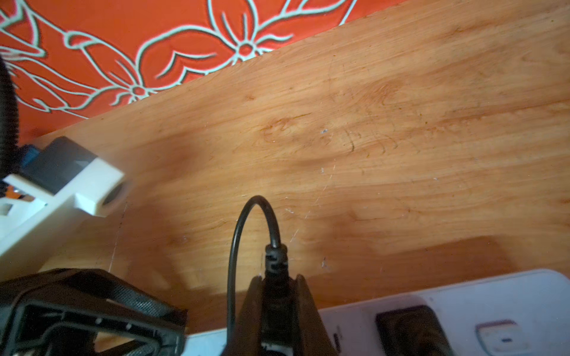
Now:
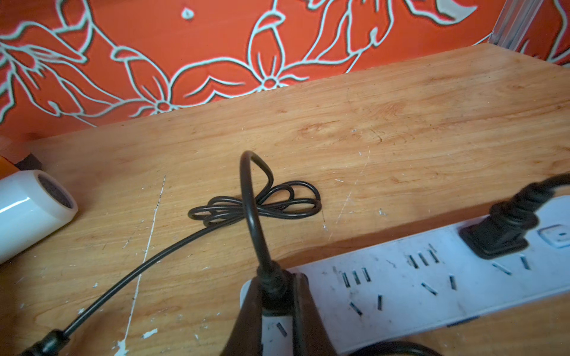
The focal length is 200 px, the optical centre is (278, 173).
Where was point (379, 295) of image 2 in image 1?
out of view
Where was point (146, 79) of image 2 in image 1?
[110, 64]
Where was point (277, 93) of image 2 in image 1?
[251, 66]
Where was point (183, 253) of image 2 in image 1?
hidden
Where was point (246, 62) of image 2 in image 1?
[211, 28]
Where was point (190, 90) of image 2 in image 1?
[159, 70]
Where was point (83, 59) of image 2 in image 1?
[41, 52]
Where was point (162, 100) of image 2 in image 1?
[135, 84]
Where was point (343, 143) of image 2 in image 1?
[307, 152]
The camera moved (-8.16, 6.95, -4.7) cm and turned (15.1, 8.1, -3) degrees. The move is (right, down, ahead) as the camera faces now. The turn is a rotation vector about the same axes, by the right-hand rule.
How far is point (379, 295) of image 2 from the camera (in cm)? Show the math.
In image 1: out of view, so can't triangulate
Estimated depth ≈ 11.8 cm
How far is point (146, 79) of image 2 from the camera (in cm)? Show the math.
In image 1: (110, 64)
Lens distortion: small, but non-square pixels can throw off triangulation
Estimated depth ≈ 39.9 cm
